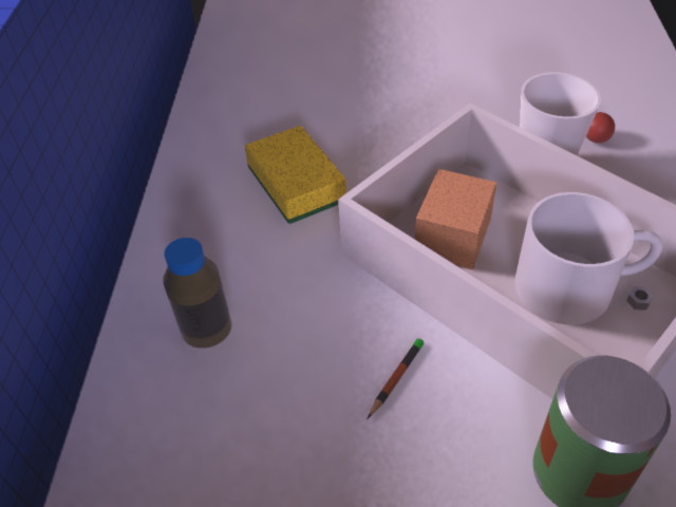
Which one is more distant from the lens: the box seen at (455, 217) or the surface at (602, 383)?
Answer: the box seen at (455, 217)
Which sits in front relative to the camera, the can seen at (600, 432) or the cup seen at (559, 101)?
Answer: the can
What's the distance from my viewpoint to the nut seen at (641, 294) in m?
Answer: ~0.641 meters
